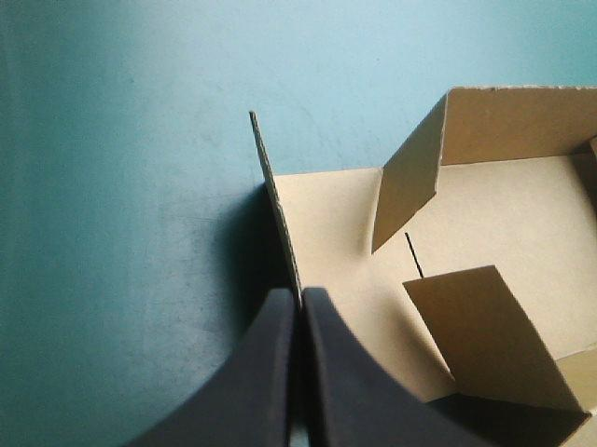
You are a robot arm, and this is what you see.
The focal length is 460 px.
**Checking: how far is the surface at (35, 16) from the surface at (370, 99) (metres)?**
0.286 m

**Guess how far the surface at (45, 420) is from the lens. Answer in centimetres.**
25.4 cm

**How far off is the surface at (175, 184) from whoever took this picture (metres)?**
0.337 m

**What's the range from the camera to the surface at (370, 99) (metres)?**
0.434 m

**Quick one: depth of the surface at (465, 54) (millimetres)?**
505 mm

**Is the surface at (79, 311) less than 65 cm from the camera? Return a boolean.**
true

